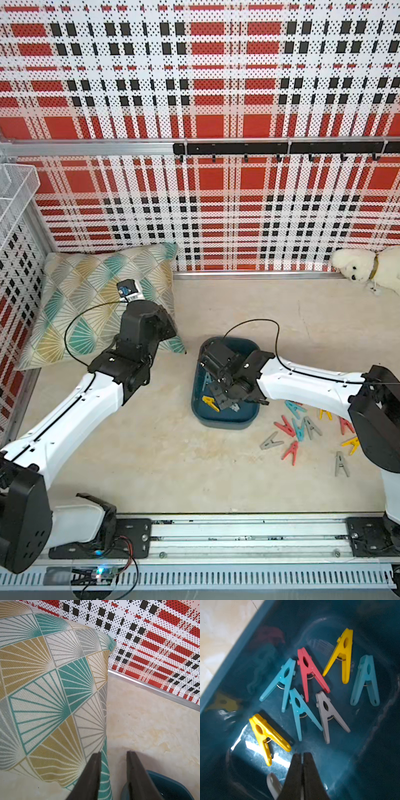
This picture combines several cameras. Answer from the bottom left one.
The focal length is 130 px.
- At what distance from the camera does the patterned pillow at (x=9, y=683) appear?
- 0.165 meters
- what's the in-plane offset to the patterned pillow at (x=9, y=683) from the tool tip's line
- Left 0.135 meters, then up 0.018 meters
